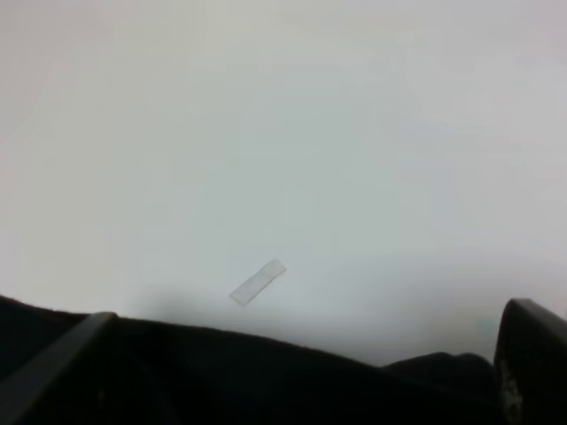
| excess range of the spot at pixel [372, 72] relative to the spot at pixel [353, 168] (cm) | 5.5 |
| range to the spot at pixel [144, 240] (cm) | 26.4 |
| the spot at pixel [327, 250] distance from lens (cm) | 25.8 |
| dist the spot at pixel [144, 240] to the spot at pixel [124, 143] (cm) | 7.2 |
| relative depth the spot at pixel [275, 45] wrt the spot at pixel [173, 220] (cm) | 9.3 |
